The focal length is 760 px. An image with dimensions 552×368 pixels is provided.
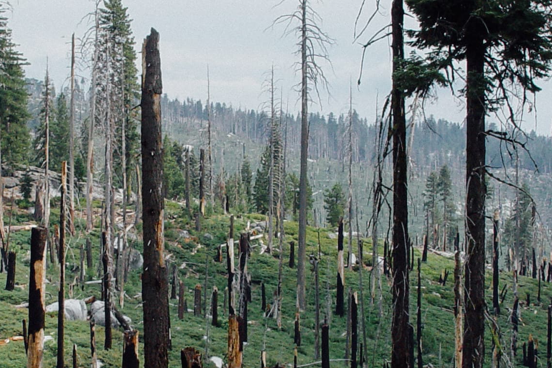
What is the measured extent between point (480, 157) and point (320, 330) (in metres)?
34.1

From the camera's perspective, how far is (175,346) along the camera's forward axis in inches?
1394

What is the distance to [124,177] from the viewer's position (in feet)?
143

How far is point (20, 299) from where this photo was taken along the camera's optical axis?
3801 centimetres

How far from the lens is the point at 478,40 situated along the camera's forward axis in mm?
11368

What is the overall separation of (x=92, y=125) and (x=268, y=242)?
21.0 meters

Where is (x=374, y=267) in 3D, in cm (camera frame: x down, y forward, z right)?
(427, 3886, 495)

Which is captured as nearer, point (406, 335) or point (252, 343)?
point (406, 335)

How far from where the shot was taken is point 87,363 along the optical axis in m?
31.5

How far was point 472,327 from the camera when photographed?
1125cm

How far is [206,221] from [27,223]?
1604cm

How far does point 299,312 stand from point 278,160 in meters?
24.3

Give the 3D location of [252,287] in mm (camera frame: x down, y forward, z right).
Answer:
(6759, 49335, -1603)

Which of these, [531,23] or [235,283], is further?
[235,283]

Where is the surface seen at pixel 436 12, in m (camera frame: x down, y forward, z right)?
(-2.50, 11.55, 2.33)

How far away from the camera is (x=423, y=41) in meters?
11.9

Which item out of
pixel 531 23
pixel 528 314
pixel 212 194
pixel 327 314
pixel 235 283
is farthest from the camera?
pixel 212 194

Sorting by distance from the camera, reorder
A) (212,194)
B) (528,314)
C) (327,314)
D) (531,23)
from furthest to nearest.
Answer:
(212,194) → (528,314) → (327,314) → (531,23)

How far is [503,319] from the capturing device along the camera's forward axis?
186 feet

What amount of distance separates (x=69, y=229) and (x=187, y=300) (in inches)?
354

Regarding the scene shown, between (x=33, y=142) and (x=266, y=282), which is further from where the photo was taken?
(x=33, y=142)

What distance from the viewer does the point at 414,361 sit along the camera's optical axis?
4208 cm

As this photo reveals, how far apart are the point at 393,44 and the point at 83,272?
2973 cm
